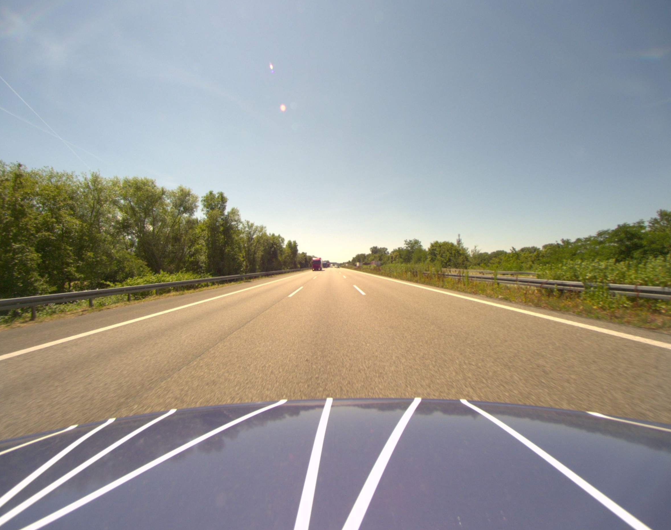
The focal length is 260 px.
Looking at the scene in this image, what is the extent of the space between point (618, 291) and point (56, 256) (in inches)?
990

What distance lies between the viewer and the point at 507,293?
12.3 m

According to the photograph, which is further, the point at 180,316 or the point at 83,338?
the point at 180,316

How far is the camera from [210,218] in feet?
88.5

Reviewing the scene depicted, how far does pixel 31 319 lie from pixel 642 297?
65.1ft

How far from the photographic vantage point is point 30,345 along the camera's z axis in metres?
5.91

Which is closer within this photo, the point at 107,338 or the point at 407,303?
the point at 107,338

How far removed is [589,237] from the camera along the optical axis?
34427 millimetres

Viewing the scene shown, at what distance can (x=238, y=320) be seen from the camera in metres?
8.10

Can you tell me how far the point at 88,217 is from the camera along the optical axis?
1867 cm

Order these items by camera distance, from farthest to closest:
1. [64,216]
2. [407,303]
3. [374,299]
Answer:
[64,216] → [374,299] → [407,303]

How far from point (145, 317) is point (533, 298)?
1428 centimetres

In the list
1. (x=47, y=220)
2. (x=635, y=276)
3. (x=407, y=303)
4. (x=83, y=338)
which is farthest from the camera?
(x=47, y=220)

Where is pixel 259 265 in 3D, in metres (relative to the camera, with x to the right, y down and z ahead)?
(-13.99, 0.03, 47.36)

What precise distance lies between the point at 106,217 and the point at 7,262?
1352cm

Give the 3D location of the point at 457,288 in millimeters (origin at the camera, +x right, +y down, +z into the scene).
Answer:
(6628, 1296, 14311)

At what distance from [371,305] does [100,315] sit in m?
10.4

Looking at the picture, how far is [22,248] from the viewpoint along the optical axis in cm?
1008

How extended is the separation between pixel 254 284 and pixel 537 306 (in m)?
20.2

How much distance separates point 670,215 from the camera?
88.5ft

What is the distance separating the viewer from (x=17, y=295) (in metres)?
10.5

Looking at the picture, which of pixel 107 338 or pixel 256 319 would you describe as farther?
pixel 256 319

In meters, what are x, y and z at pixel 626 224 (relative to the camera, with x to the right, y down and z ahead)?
(30.34, -4.19, 27.95)
